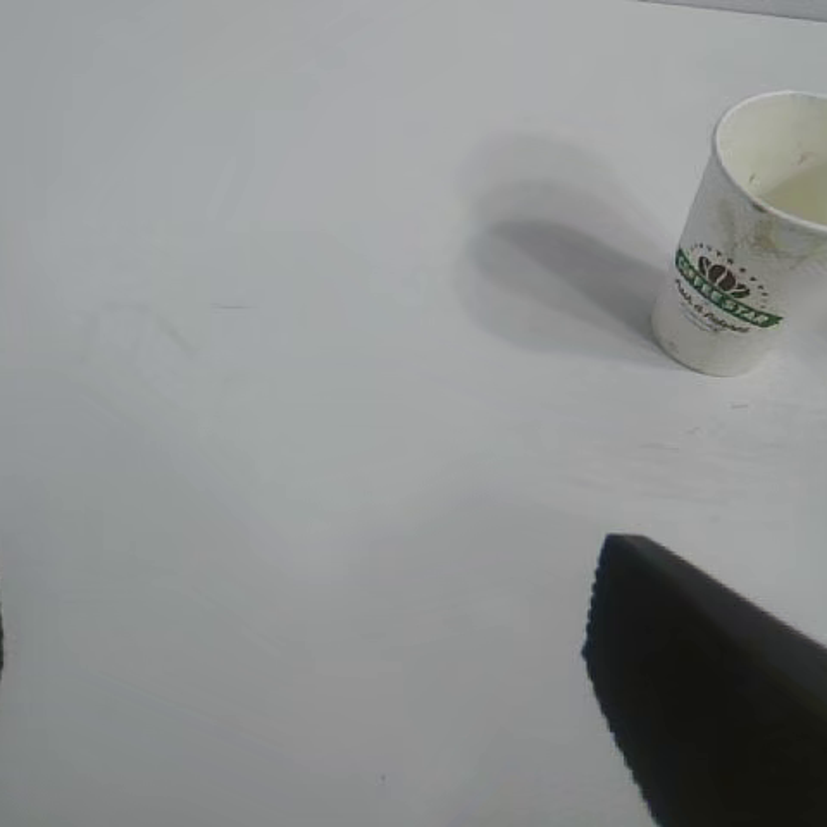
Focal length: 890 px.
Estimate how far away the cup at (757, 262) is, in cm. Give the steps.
True size ≈ 13.4 cm
Opposite edges: (720, 374), (814, 95)
Size in the image = √((814 − 720)² + (374 − 95)²) = 294 px
Depth = focal length × true size ÷ size in the image = 890 × 13.4 ÷ 294 = 40.6 cm
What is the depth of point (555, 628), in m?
0.378
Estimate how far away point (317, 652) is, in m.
0.371
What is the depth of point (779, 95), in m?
0.384
